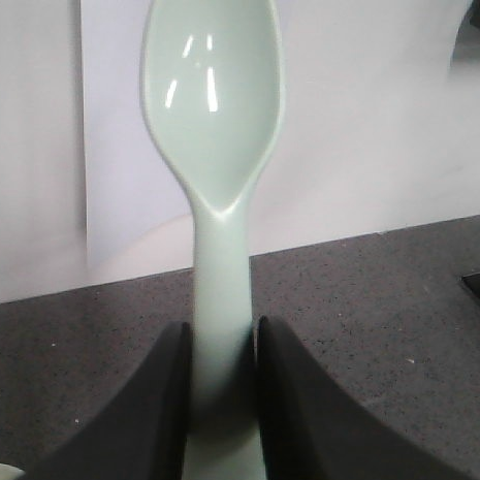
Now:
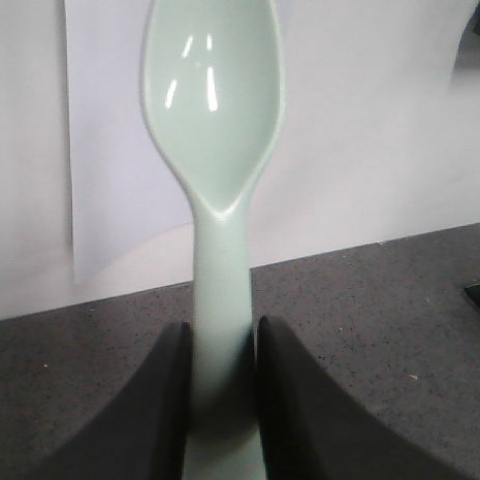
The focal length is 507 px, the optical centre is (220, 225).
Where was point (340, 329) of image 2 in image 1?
[339, 315]
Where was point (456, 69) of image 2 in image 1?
[454, 61]
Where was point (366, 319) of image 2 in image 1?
[365, 305]
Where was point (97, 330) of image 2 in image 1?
[103, 312]
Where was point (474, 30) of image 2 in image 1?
[471, 21]
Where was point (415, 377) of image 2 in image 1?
[412, 361]
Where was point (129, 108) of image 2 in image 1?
[136, 94]
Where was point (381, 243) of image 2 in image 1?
[381, 233]
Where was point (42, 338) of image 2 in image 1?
[50, 318]
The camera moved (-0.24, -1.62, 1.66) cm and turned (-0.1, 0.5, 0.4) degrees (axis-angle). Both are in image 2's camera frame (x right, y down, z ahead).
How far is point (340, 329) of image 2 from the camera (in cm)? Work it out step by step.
In image 1: (339, 315)
Lens distortion: small
Without the rotation = (339, 315) rotated by (0.1, -0.5, -0.4) degrees = (335, 313)
Shift in y = 313 - 329 = -16 px
Pixels from centre = 313 - 225 = 88 px
Depth = (focal length × move down - pixels from centre × move ahead) / shift = (507 × (-1.62) - 88 × 1.66) / (-16) = (-821.34 - 146.08) / (-16) = -967.42 / (-16) = 60.5 cm
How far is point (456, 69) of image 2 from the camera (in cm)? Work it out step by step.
In image 1: (454, 61)
Lens distortion: small
Without the rotation = (454, 61) rotated by (0.1, -0.5, -0.4) degrees = (448, 59)
Shift in y = 59 - 69 = -10 px
Pixels from centre = 59 - 225 = -166 px
Depth = (focal length × move down - pixels from centre × move ahead) / shift = (507 × (-1.62) - (-166) × 1.66) / (-10) = (-821.34 - (-275.56)) / (-10) = -545.78 / (-10) = 54.6 cm
